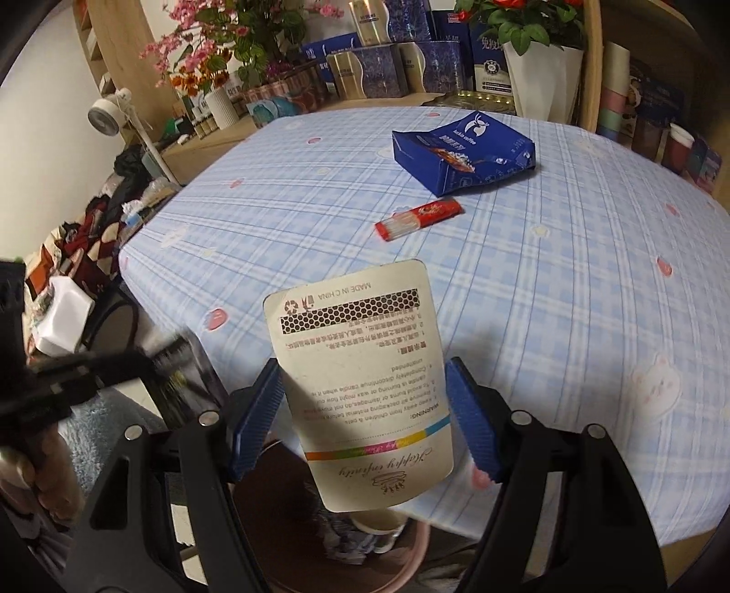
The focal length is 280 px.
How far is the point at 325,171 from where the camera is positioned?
0.365 m

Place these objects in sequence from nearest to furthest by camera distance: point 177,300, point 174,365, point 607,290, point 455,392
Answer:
point 455,392
point 174,365
point 607,290
point 177,300

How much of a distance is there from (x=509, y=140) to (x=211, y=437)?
381 millimetres

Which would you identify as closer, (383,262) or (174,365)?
(174,365)

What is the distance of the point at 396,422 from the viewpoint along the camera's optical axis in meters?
0.105

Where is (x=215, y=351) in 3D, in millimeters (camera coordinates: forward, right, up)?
(223, -135, -53)

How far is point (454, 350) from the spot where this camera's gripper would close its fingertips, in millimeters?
76

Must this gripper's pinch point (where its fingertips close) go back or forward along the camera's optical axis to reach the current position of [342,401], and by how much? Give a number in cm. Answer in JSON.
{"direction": "back", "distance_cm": 2.5}

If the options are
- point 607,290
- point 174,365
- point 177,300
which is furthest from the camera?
point 177,300

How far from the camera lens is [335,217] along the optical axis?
0.958 ft

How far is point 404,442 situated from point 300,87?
0.870 m

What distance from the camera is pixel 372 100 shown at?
66.9 centimetres

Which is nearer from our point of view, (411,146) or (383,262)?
(383,262)

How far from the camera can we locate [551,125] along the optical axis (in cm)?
36.0

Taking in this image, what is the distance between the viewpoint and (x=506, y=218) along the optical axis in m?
0.241

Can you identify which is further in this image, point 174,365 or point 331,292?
point 174,365

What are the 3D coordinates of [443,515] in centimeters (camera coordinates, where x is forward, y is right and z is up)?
(12.5, 4.7, -13.5)

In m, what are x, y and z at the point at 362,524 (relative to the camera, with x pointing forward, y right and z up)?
(0.326, -0.006, -0.362)

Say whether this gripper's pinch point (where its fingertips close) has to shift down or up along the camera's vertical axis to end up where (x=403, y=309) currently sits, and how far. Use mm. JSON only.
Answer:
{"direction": "up", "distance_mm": 30}

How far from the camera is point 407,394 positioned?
4.17 inches

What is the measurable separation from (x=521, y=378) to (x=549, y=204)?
0.647 feet

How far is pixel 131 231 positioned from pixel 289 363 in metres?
1.404

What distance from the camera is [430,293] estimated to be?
111mm

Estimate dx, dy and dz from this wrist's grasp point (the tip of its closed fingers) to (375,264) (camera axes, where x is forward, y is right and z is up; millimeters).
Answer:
(110, 7, 60)

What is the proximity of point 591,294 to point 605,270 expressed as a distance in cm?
3.9

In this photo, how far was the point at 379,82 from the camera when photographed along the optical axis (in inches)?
24.68

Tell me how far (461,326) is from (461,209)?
0.125 metres
